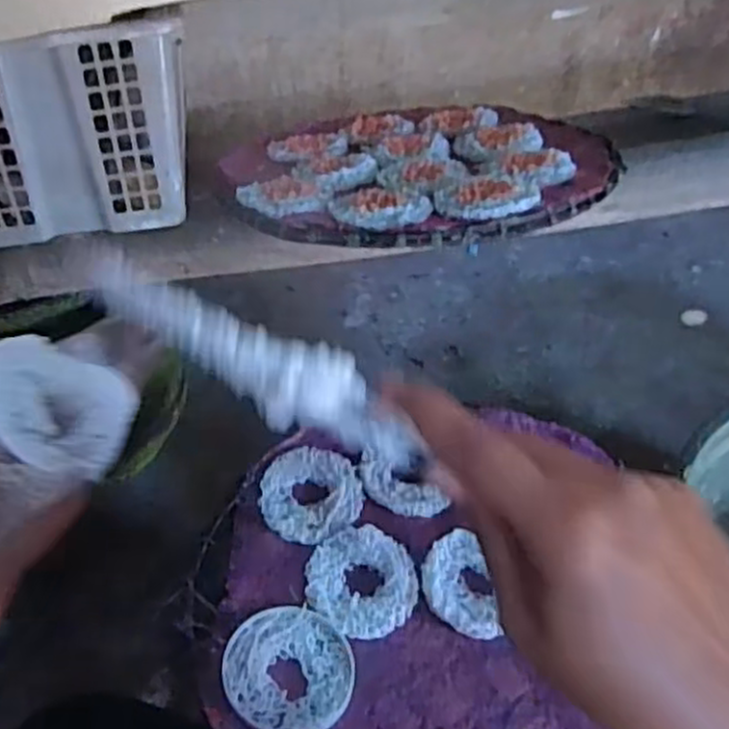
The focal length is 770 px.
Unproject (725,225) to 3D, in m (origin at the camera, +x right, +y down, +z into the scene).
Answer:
(0.564, -0.217, 1.316)

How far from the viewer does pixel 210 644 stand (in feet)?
1.711

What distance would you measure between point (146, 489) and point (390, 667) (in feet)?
1.679

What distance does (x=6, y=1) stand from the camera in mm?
323

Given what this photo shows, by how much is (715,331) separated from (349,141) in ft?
2.062

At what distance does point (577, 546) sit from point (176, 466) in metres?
0.797

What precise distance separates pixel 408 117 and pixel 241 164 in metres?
0.219

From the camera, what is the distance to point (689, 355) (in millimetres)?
1111

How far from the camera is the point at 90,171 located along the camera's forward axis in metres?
0.625

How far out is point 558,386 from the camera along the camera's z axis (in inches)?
41.90

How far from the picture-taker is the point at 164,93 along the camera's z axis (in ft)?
1.994

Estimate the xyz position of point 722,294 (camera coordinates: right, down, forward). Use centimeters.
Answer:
(50.8, -9.7, 118.9)

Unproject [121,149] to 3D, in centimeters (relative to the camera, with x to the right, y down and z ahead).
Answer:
(-20.2, -17.3, 61.7)

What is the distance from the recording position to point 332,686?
51.1 centimetres

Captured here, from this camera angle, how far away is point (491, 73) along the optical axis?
3.871ft

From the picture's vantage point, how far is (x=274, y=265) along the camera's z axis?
2.301 feet
